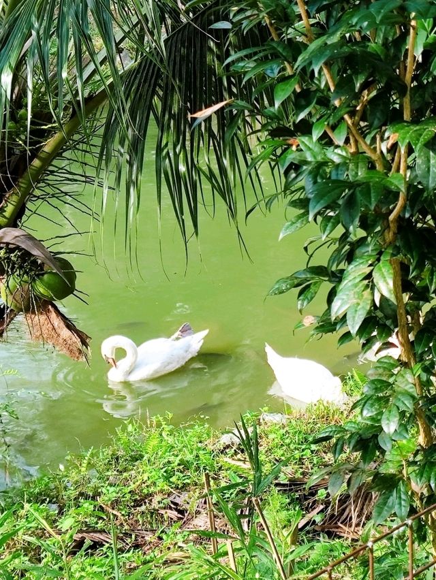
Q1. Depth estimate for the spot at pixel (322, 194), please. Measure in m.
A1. The depth is 3.50 m.

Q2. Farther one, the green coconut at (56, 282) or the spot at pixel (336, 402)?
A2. It would be the spot at pixel (336, 402).

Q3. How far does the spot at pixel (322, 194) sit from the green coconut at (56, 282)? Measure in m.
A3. Just about 1.54 m.

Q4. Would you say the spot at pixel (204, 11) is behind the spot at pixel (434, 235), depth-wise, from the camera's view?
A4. Yes

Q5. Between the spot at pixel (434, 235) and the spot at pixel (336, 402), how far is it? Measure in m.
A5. About 3.16 m apart.

